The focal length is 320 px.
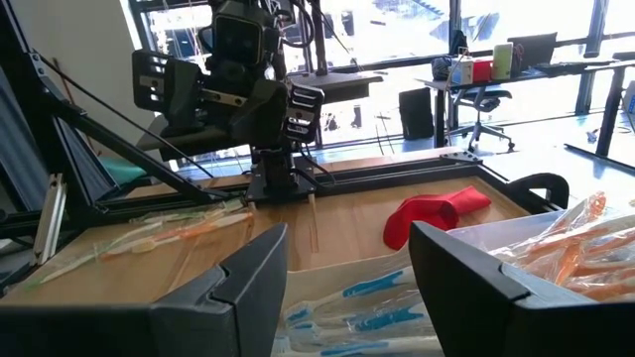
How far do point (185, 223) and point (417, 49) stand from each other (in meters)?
3.283

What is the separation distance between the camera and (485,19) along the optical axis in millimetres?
3150

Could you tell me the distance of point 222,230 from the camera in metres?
0.516

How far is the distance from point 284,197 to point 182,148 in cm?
45.2

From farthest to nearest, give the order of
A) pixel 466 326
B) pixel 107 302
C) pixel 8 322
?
pixel 107 302 → pixel 466 326 → pixel 8 322

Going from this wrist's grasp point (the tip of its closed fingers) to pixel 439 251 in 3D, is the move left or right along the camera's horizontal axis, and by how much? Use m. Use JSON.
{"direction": "right", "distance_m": 0.019}

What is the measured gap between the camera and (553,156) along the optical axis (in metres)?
2.749

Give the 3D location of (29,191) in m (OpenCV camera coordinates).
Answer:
(-2.040, 0.101, 2.185)

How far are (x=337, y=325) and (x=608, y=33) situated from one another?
171.24 inches

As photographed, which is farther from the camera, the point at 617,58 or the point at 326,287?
the point at 617,58

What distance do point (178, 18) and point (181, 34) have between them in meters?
0.143

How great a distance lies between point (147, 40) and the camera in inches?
122.48

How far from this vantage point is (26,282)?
0.434 metres

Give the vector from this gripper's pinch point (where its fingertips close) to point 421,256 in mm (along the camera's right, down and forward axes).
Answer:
(18, 5, -15)

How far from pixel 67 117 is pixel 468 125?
3.455 meters

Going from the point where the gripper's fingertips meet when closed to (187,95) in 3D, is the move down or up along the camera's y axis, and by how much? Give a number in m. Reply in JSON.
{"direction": "up", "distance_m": 0.092}

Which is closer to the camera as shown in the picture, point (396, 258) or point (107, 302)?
point (396, 258)

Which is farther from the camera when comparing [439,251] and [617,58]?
[617,58]

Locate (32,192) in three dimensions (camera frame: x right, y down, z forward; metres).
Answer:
(-2.045, 0.110, 2.212)

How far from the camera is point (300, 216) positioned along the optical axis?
0.530m

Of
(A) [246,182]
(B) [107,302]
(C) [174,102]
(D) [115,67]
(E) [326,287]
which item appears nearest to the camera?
(C) [174,102]

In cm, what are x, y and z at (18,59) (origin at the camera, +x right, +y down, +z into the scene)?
(-45.6, -17.6, 47.2)

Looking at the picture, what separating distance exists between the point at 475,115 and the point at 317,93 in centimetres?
345.2

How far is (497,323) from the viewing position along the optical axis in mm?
61

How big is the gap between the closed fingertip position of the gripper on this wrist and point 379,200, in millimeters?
451

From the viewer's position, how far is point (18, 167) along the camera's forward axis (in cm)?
214.5

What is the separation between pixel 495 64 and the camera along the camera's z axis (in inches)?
80.80
